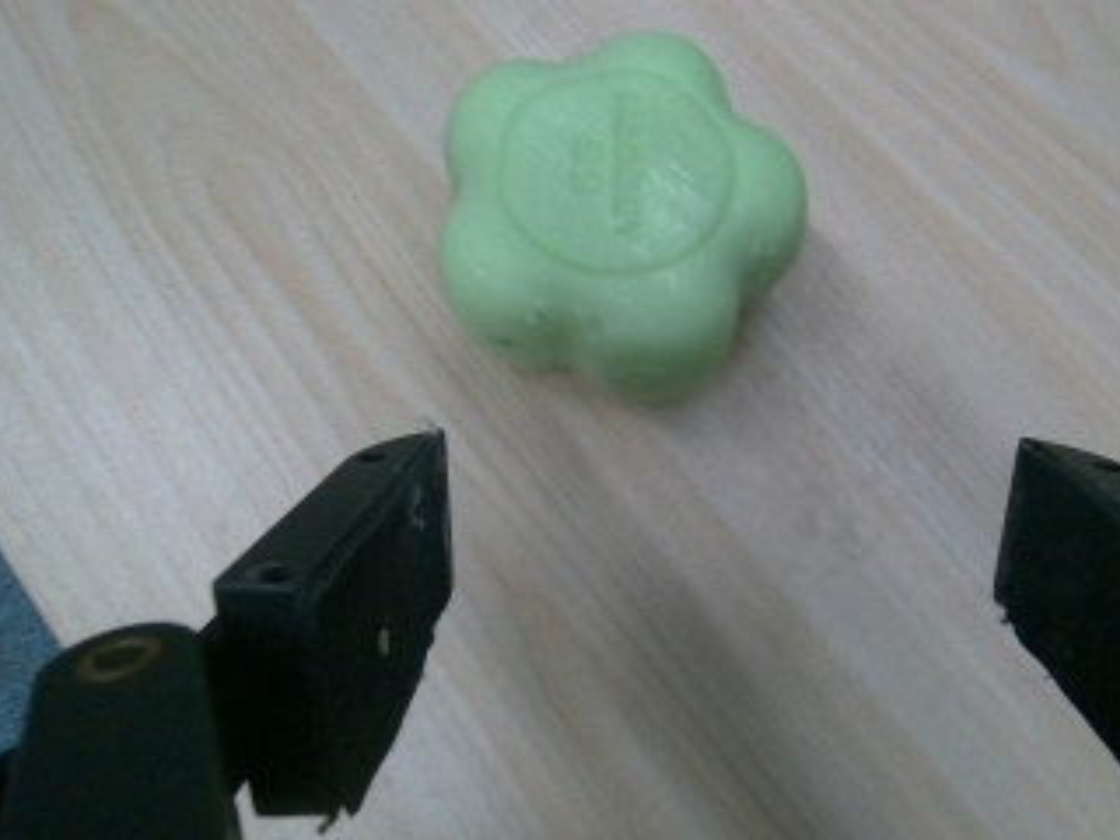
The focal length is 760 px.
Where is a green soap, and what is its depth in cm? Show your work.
Position in the image: (628, 215)
Opposite edges: (449, 217), (803, 217)
Apparent span = 803 - 449 = 354 px
Actual span ≈ 5.8 cm
Depth = focal length * actual span / apparent span = 760 * 5.8 / 354 = 12.5 cm
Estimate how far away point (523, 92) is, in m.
0.127
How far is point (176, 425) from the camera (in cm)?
14.4
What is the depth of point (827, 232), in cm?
16.1
